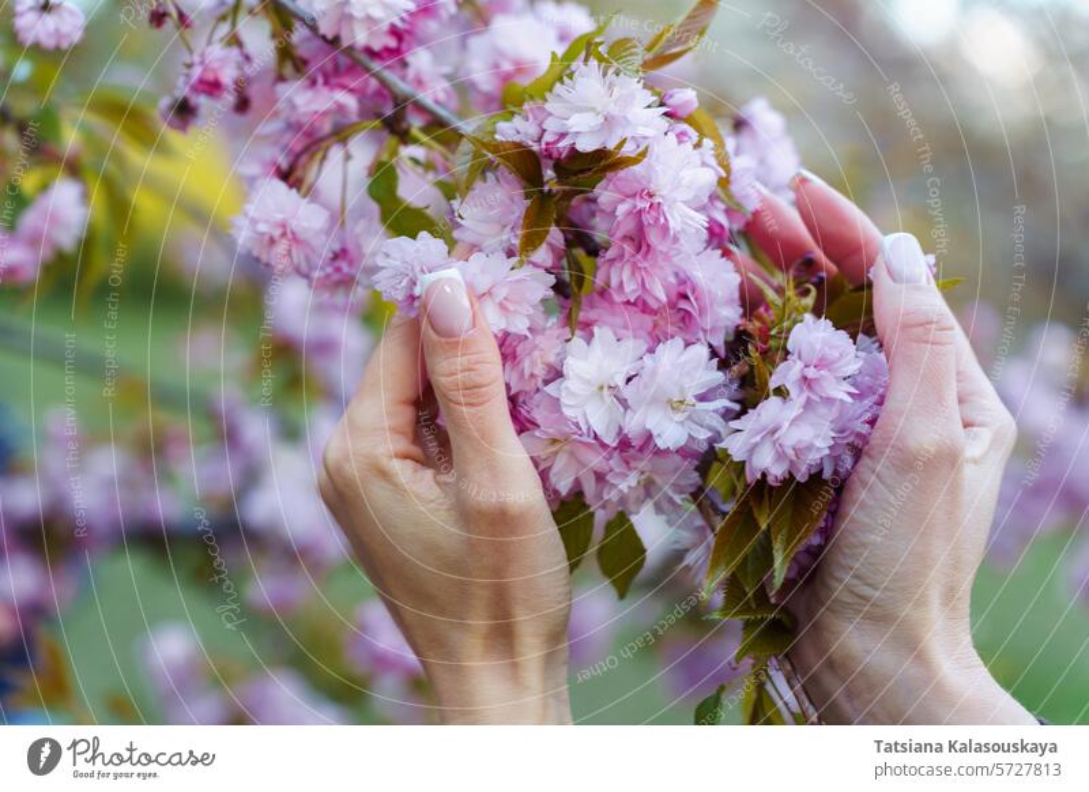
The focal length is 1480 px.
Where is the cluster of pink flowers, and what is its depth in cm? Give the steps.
Position in the image: (813, 407)
Opposite edges: (753, 481), (866, 336)
Size in pixels = sqrt((866 - 753)**2 + (481 - 336)**2) = 184 px
True size ~ 5.0 cm
Depth = focal length * true size / size in pixels = 1480 * 5.0 / 184 = 40.2 cm
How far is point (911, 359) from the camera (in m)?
0.425
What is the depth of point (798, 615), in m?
0.458
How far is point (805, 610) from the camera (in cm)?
45.6
